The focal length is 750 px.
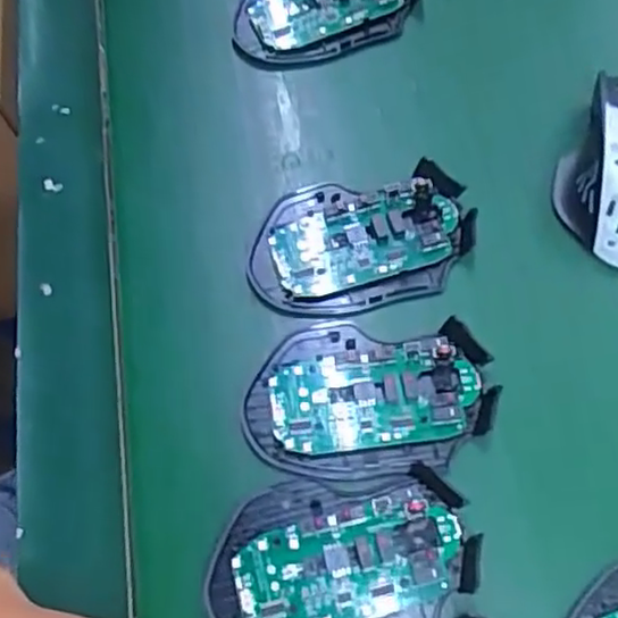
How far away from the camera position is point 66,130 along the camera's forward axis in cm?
43.1

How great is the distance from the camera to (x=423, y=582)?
12.74 inches

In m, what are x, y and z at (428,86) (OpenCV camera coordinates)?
(0.071, -0.131, 0.442)

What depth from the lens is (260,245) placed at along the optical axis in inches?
15.43

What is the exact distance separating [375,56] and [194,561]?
0.973 feet

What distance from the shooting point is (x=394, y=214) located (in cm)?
39.1

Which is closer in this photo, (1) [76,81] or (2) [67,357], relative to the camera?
(2) [67,357]

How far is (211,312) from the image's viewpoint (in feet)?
1.26

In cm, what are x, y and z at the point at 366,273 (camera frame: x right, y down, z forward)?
(2.9, -1.8, 38.2)

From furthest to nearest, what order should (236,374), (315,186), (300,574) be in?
(315,186) → (236,374) → (300,574)

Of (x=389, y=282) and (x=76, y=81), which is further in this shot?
(x=76, y=81)

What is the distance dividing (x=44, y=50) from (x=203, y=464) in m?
0.27

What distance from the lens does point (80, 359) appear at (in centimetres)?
38.0

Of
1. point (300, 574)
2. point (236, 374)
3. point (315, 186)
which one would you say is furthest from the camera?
point (315, 186)

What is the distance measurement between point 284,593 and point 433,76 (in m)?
0.30

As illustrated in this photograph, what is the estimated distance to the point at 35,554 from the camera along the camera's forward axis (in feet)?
1.12

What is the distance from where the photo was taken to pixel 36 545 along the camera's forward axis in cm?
34.2

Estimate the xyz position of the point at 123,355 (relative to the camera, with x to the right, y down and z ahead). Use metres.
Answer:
(-0.094, 0.023, 0.380)

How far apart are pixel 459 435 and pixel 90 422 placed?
17.7 cm

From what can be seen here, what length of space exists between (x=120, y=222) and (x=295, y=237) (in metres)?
0.10

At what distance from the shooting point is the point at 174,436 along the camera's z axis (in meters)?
0.36

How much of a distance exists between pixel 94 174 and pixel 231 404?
0.524 feet

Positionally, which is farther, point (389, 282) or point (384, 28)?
point (384, 28)
